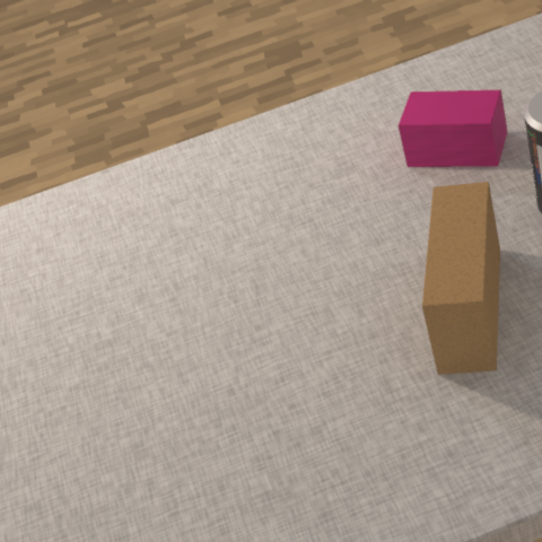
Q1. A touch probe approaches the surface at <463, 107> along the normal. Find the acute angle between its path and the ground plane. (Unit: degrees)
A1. 90

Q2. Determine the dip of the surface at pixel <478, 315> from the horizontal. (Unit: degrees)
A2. 90

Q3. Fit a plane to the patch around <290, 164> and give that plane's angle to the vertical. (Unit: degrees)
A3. 90

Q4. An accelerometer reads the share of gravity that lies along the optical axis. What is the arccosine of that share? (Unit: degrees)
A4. 51

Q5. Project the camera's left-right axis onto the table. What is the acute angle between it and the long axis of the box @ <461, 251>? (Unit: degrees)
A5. 81

